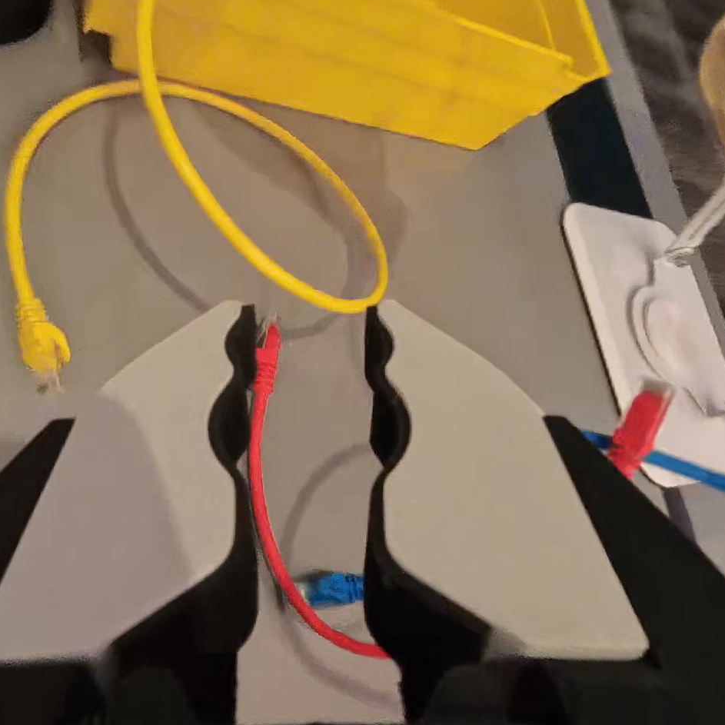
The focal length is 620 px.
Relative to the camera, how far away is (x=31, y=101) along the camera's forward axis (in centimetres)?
27.9

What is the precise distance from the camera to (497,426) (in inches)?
3.73

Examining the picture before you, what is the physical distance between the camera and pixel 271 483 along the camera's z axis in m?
0.287

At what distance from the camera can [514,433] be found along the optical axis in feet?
0.308

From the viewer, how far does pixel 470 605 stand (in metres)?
0.069

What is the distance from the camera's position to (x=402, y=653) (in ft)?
0.251

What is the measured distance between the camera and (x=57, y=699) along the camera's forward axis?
0.191 feet
